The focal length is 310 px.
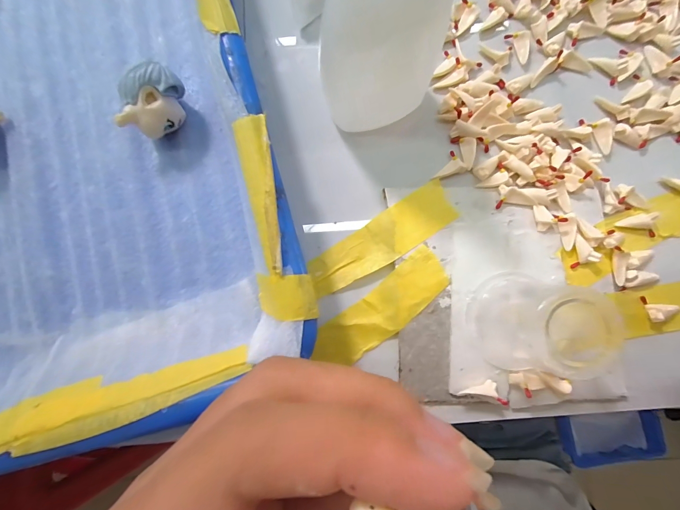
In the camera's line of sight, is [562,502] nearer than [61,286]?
No

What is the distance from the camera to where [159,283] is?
0.13 meters

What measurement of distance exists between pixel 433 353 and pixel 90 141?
17.2cm

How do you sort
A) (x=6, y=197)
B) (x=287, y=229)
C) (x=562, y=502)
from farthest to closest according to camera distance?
(x=562, y=502) > (x=6, y=197) > (x=287, y=229)

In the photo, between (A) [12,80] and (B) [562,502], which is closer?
(A) [12,80]

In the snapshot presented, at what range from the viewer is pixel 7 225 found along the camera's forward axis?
0.13 meters

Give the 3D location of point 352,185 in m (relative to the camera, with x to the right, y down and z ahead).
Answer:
(0.005, -0.031, 0.140)

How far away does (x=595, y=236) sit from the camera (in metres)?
0.13

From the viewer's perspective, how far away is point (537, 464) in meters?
0.27

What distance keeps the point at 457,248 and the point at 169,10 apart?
174mm

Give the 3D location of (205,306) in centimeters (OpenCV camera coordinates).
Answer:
(-5.5, 2.1, 12.6)

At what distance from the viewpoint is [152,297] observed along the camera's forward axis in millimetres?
127

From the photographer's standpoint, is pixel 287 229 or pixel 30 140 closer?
pixel 287 229

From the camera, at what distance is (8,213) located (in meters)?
0.13

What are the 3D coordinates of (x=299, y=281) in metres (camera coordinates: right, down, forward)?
(-0.014, 0.009, 0.104)

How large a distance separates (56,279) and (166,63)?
10.6 cm

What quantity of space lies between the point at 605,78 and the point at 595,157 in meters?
0.04

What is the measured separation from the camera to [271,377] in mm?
79

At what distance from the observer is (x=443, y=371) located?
126mm

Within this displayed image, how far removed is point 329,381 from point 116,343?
0.10m

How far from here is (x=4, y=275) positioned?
0.412ft

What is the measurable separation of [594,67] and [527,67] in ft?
0.10

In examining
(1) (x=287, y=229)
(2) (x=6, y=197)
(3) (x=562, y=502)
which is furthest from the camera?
(3) (x=562, y=502)
